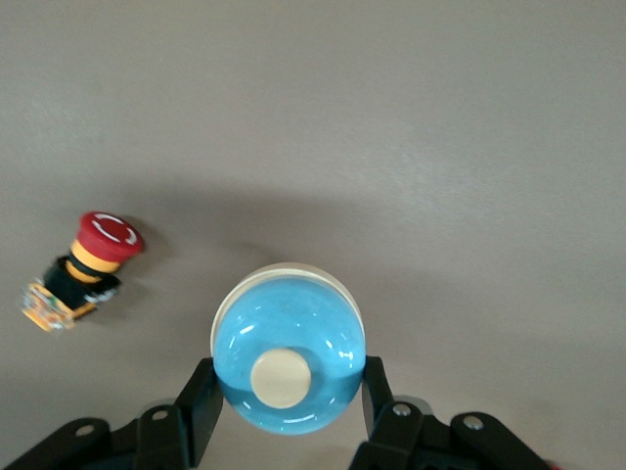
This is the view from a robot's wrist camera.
From where the picture was taken, the cream knob at (x=282, y=378) is about 12 centimetres away.
Going straight from the surface at (x=541, y=115) to the cream knob at (x=282, y=378) covers 23 centimetres.
From the viewpoint of this photo, the surface at (x=528, y=261) is 25 centimetres away.
The surface at (x=96, y=283) is at a depth of 24 centimetres.
The surface at (x=417, y=240) has a depth from the camera of 25 centimetres.
The range from the camera to the surface at (x=436, y=393) is 26 centimetres.
As the crow flies, the surface at (x=436, y=166) to the surface at (x=417, y=240) is 5 centimetres.
The direct distance between the surface at (x=96, y=283) and the surface at (x=524, y=290) works out to 28 centimetres.
